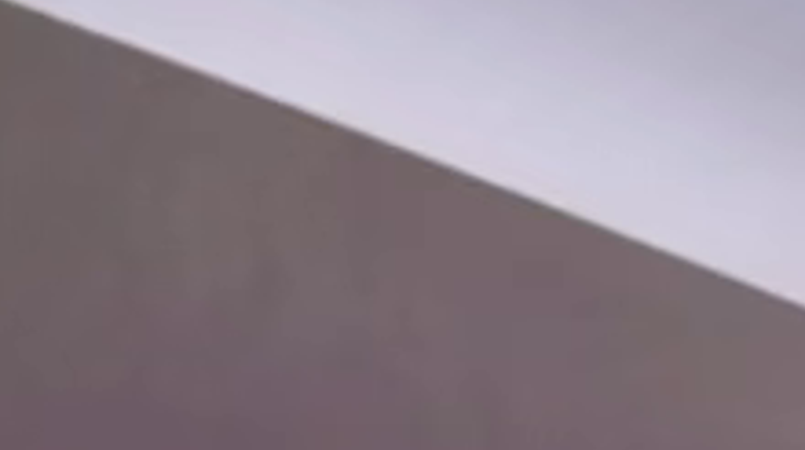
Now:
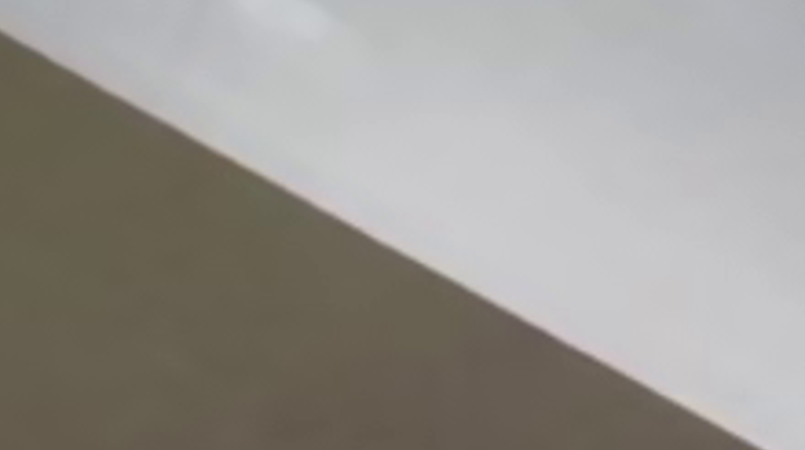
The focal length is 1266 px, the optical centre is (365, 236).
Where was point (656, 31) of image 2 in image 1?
out of view
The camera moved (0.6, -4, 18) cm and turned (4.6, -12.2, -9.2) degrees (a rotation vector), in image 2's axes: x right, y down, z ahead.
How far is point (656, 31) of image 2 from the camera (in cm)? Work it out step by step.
Same point in image 1: out of view, so can't triangulate
Estimated depth: about 28.4 cm
